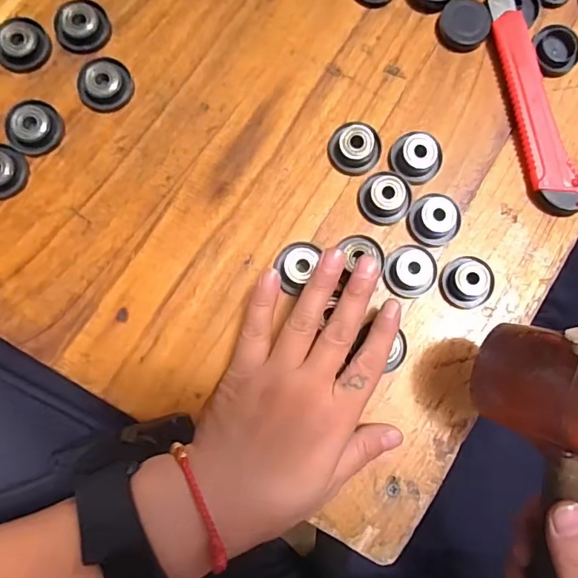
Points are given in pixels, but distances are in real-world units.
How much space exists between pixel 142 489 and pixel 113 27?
28.3 centimetres

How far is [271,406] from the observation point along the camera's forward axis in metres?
0.26

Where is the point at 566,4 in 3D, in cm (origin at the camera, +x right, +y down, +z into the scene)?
(19.4, -19.6, 33.5)

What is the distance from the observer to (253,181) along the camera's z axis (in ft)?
1.06

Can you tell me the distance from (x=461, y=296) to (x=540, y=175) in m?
0.10

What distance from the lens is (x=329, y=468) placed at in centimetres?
25.1

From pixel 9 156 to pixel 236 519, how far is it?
0.822 ft

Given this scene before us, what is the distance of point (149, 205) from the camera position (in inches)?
12.78

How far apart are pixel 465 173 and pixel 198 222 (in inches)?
6.87

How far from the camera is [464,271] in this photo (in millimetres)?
299

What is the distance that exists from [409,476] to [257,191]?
201 millimetres

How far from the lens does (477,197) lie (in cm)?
31.9

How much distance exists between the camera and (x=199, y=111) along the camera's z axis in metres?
0.33

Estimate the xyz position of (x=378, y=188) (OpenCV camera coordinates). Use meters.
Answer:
(0.057, -0.060, 0.306)

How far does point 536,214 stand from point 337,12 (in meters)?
0.19

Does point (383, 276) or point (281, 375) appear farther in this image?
point (383, 276)

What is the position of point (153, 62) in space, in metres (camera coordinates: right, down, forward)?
(-0.082, -0.142, 0.338)

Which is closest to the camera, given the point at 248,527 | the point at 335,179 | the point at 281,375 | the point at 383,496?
the point at 248,527

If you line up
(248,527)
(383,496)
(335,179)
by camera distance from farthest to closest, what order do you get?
(335,179) → (383,496) → (248,527)

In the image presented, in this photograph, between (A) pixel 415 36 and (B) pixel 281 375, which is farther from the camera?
(A) pixel 415 36

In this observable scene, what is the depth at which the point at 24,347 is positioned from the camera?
0.31 m

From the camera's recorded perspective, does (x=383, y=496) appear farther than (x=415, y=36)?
No

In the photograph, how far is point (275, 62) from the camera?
337 mm
